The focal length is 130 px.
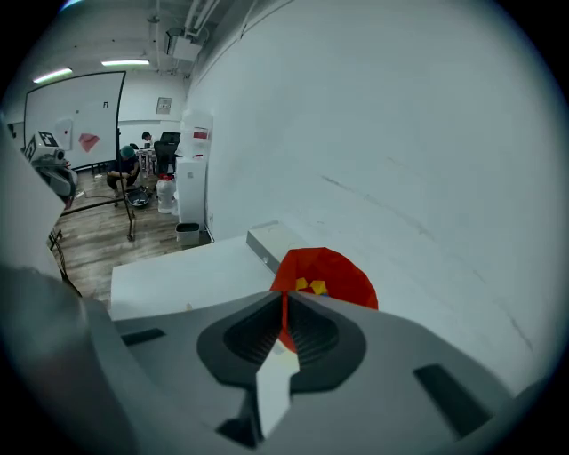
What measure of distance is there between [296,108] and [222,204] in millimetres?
816

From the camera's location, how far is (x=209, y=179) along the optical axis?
3.761ft

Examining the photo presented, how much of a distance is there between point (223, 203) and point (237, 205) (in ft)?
0.803

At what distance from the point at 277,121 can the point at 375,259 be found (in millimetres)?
587

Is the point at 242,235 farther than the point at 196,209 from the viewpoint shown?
No

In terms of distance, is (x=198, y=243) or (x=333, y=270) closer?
(x=333, y=270)

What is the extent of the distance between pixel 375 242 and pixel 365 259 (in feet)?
0.179

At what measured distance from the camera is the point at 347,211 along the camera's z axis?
341 mm

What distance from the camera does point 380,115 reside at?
0.734 ft

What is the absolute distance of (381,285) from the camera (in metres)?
0.296

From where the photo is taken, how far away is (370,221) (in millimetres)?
301

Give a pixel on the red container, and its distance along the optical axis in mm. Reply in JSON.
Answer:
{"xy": [332, 275], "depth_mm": 277}

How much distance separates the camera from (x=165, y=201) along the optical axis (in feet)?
4.698

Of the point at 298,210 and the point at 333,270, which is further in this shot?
the point at 298,210

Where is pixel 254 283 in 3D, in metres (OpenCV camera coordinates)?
(-0.083, 0.163, 0.358)

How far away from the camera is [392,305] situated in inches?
10.85

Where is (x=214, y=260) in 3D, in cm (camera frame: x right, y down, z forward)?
(-21.4, 10.6, 38.2)

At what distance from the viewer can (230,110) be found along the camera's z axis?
716 mm
